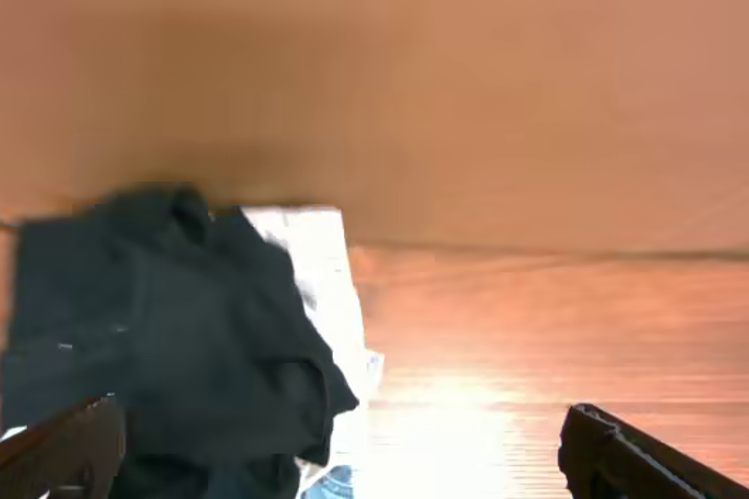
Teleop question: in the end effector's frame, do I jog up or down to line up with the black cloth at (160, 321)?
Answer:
down
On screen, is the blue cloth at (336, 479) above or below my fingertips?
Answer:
below
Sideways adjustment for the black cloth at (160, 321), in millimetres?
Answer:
116 millimetres left
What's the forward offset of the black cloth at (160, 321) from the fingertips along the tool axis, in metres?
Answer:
0.171 metres
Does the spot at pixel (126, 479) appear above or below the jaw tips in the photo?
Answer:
below
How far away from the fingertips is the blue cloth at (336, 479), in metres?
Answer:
0.291 metres
